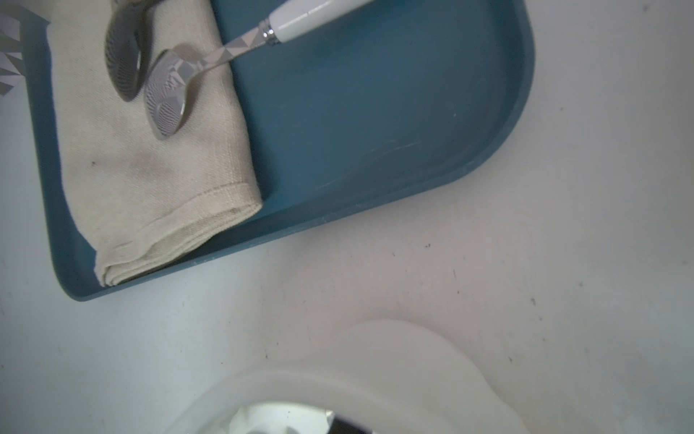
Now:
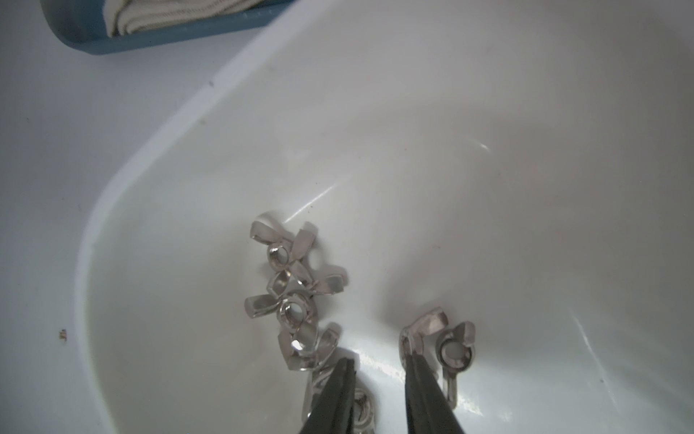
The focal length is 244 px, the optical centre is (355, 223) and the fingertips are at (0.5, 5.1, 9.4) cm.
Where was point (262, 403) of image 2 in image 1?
out of view
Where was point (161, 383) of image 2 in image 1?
out of view
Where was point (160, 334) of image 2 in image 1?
out of view
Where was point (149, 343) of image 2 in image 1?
out of view
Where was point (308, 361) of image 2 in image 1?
out of view
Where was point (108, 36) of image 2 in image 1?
[103, 286]
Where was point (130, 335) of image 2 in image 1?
out of view
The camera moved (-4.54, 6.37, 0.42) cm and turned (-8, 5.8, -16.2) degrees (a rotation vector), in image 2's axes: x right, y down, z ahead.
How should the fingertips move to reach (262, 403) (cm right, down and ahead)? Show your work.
Same point in image 1: out of view, so can't triangulate
Depth ≈ 11.2 cm
Right of the camera ≈ -4.3 cm
Down from the camera ≈ 7.7 cm
From the fingertips = (right, down, depth) − fingertips = (-4.3, 7.7, 11.2) − (0.5, 5.1, 9.4) = (-4.8, 2.6, 1.8) cm
If I closed now, would that point be between the fingertips? no
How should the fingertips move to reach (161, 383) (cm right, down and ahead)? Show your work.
Same point in image 1: out of view, so can't triangulate
Depth ≈ 8.5 cm
Right of the camera ≈ -6.8 cm
Down from the camera ≈ 5.2 cm
From the fingertips = (right, down, depth) − fingertips = (-6.8, 5.2, 8.5) − (0.5, 5.1, 9.4) = (-7.3, 0.1, -0.9) cm
If I closed now, would that point be between the fingertips? no
